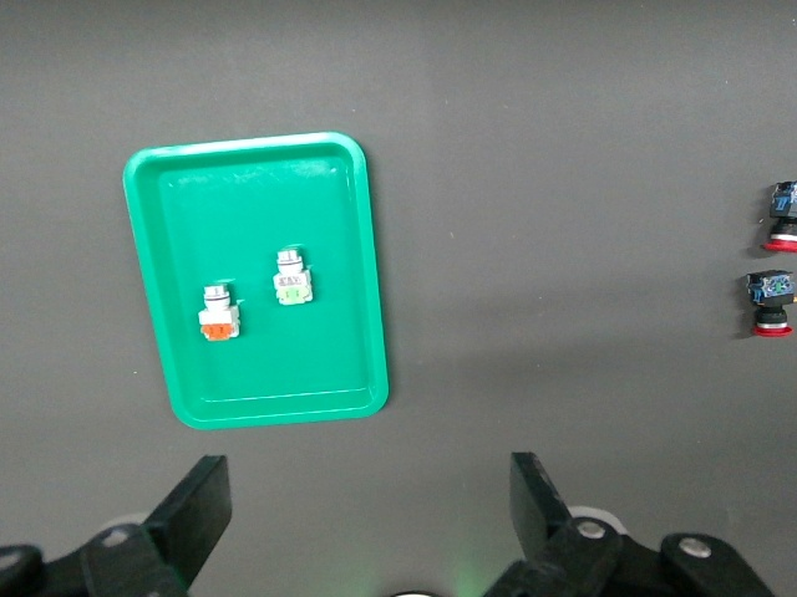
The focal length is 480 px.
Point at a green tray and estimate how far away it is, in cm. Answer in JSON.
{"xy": [214, 208], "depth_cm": 54.9}
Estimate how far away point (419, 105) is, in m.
0.527
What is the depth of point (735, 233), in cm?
56.4
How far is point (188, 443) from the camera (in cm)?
62.2
